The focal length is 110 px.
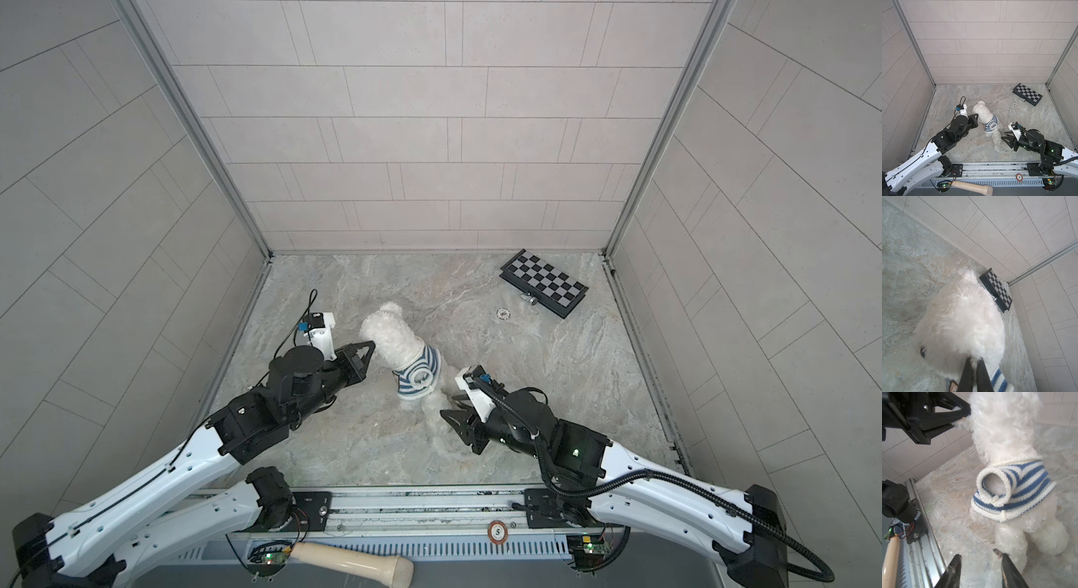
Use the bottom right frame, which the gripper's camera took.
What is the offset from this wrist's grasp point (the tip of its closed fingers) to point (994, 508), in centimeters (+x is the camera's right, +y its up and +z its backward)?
(2.1, 3.4, -4.9)

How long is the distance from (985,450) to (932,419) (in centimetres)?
8.0

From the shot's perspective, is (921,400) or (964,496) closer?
(921,400)

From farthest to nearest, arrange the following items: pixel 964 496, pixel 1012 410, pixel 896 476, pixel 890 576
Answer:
pixel 896 476 > pixel 964 496 > pixel 890 576 > pixel 1012 410

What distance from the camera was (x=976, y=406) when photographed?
6.36 inches

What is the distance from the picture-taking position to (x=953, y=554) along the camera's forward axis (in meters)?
0.292

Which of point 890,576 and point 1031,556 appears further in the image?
point 890,576

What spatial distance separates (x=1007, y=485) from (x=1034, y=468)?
0.054m

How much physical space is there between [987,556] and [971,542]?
60mm

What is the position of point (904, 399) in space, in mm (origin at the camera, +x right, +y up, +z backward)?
(-95, 105, -144)

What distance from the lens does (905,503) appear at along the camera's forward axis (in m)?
0.361

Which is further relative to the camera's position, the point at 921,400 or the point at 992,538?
the point at 992,538

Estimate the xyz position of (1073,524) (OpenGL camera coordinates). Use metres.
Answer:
(0.222, -0.077, -0.258)

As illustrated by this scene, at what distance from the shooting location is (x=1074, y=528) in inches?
9.92

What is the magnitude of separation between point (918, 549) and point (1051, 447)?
604 mm

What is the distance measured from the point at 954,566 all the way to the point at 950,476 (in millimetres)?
491

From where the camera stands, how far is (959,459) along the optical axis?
0.621 metres

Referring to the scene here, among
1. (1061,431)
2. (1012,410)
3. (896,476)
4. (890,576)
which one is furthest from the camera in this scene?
(896,476)

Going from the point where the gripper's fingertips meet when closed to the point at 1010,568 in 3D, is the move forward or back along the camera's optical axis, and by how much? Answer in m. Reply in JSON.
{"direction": "back", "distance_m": 0.019}

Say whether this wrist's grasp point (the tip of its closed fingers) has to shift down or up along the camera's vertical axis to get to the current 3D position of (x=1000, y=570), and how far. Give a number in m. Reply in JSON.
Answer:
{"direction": "down", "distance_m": 0.107}

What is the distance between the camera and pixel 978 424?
0.165 metres

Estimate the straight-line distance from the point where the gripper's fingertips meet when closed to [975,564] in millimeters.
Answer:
205

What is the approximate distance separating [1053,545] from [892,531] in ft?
1.538

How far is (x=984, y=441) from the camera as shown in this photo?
16.5cm

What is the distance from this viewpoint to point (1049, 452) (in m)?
0.449

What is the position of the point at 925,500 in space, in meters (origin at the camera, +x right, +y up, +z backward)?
(-0.237, -0.044, -0.475)

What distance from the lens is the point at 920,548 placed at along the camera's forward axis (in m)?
0.329
